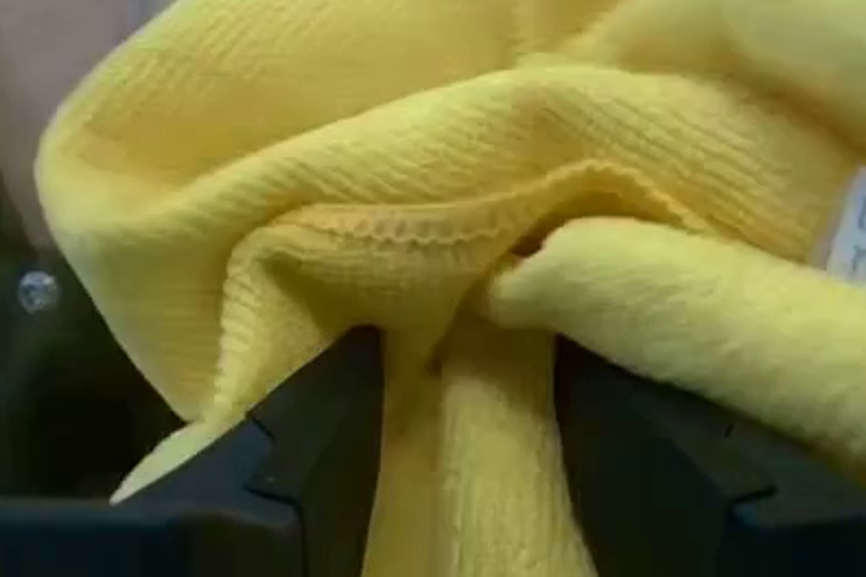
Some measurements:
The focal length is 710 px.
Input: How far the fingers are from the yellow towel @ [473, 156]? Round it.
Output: roughly 0.03 meters
